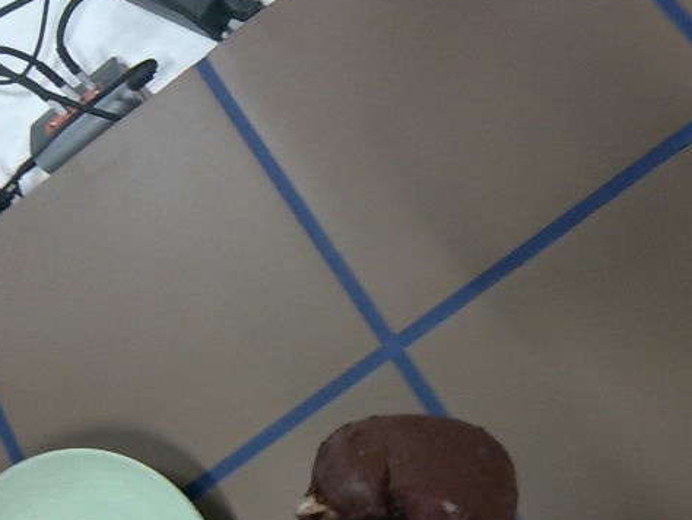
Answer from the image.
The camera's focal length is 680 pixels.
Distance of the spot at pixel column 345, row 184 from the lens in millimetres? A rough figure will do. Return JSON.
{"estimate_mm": 418}
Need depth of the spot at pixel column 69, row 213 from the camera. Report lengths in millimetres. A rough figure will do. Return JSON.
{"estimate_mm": 468}
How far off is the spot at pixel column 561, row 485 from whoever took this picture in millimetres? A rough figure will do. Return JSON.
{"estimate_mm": 348}
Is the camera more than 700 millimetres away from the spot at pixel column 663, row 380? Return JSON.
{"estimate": false}
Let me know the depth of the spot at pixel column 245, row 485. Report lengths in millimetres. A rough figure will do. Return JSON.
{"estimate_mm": 394}
